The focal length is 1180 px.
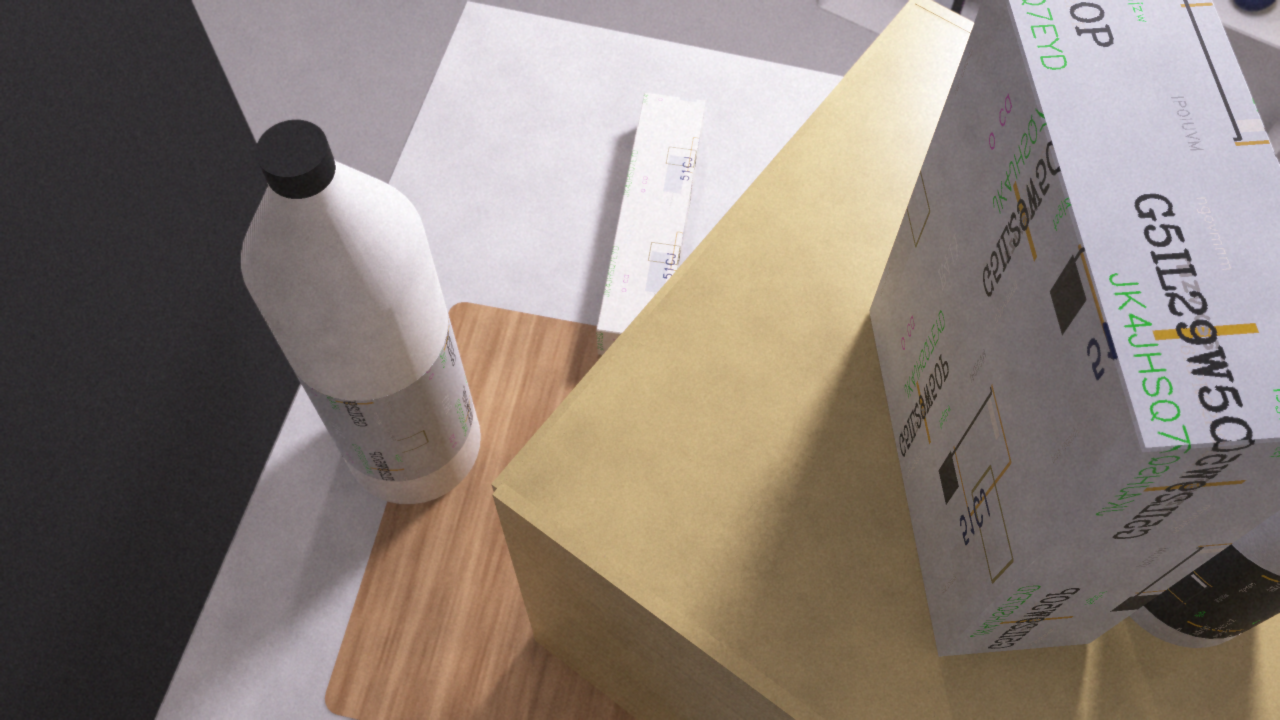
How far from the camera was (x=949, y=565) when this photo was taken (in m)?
0.438

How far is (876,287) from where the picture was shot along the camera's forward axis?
539 millimetres

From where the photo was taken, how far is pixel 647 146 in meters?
0.838

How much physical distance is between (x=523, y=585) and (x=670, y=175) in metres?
0.343

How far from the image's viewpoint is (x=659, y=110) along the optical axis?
0.853 meters

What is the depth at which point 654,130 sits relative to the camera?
0.845 m

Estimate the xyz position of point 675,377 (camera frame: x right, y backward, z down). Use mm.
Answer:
(16, -517, 8)

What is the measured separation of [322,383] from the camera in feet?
1.973

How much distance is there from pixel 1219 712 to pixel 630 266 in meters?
0.455

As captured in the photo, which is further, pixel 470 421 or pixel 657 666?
pixel 470 421

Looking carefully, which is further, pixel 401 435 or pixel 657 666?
pixel 401 435

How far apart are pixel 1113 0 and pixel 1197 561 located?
17.4cm

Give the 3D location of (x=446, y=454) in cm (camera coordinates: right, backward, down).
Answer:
(-11.7, -71.1, 5.7)

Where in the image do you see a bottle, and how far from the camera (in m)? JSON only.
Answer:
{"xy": [360, 317], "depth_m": 0.545}

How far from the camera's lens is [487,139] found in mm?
885

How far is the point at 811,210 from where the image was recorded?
55.8 cm

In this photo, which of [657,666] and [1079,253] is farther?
[657,666]

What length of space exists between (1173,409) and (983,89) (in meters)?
0.129
